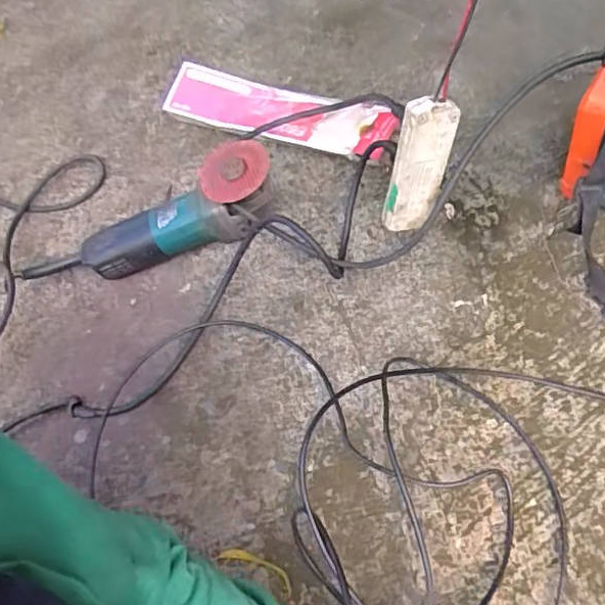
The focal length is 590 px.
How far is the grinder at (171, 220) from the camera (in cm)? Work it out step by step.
Opposite edges: (97, 274), (268, 154)
True size ≈ 25.5 cm
Apparent size = sqrt((268 - 97)^2 + (274 - 154)^2) = 209 px
Depth = focal length * true size / apparent size = 590 * 25.5 / 209 = 72.0 cm
